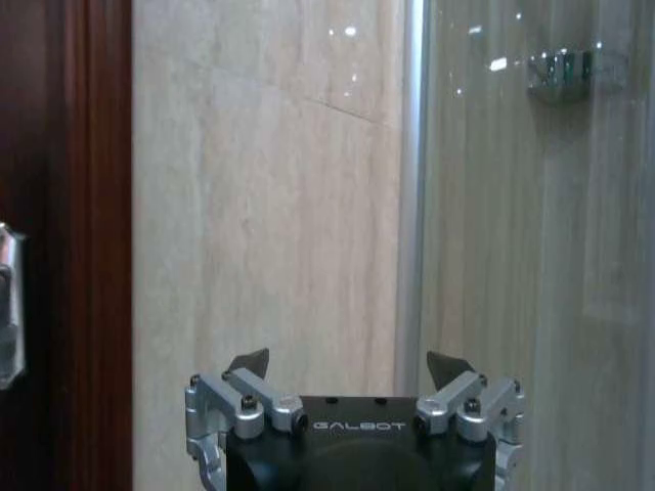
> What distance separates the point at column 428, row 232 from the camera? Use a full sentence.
From the viewpoint of this photo, the point at column 428, row 232 is 67.5 centimeters away.
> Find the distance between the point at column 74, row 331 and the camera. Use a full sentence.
The z-distance from the camera to the point at column 74, row 331 is 35.8 centimeters.
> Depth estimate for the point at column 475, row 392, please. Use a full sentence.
The range from the camera to the point at column 475, row 392 is 13.8 centimeters.
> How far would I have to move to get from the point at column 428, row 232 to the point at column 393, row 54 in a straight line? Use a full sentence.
Taking depth into account, the point at column 428, row 232 and the point at column 393, row 54 are 27.9 centimeters apart.
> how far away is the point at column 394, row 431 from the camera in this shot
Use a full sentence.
The point at column 394, row 431 lies at roughly 11.8 centimeters from the camera.
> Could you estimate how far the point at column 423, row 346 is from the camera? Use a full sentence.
The estimated depth of the point at column 423, row 346 from the camera is 67.6 centimeters.
